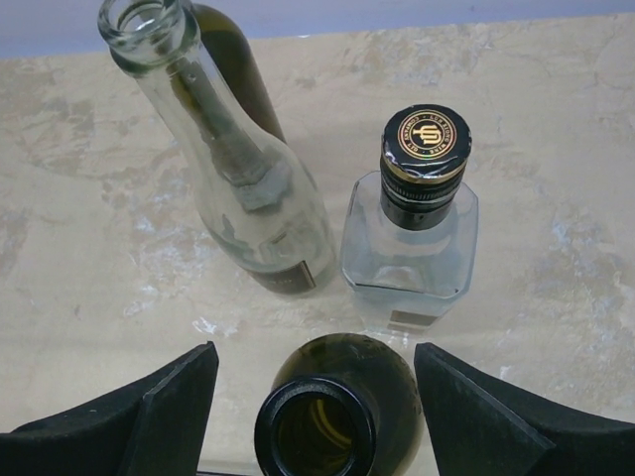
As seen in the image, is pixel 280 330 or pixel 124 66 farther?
pixel 280 330

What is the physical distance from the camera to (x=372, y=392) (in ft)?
0.573

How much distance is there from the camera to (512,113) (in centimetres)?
44.4

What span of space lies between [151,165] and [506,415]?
18.76 inches

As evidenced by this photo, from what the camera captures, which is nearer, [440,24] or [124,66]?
[124,66]

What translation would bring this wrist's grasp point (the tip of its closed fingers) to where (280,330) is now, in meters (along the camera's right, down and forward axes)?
(-0.034, 0.049, 0.257)

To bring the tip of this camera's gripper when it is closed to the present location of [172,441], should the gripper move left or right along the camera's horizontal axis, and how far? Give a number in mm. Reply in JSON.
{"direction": "left", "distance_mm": 32}

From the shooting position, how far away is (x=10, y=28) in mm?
535

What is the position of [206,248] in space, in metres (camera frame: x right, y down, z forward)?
(-0.113, 0.011, 0.441)

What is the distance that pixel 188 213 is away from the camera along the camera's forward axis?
0.457m

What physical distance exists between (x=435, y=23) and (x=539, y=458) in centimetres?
52.4

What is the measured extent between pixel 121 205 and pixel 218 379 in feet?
0.720

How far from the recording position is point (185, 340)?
1.352 ft

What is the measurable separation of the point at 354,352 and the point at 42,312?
39.1 cm

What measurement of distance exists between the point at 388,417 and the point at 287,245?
0.451ft

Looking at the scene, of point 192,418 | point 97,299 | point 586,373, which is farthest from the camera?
point 97,299

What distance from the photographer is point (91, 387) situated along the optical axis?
41.0 centimetres

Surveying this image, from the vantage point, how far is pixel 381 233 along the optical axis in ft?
0.641

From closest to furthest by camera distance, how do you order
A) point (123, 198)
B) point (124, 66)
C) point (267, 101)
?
1. point (124, 66)
2. point (267, 101)
3. point (123, 198)

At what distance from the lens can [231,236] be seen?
27.7 cm

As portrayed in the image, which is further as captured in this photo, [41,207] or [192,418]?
[41,207]

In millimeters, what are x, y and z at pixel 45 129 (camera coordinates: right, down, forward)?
(-330, -131, 521)

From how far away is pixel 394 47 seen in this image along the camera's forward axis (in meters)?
0.492

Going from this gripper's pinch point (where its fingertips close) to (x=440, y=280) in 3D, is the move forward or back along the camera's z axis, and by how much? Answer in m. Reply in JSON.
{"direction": "forward", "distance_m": 0.060}

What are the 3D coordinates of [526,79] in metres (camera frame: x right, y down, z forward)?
(0.222, -0.168, 0.455)

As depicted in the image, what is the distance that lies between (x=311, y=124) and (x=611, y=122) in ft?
1.003

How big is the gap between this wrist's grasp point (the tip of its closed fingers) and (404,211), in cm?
5.9
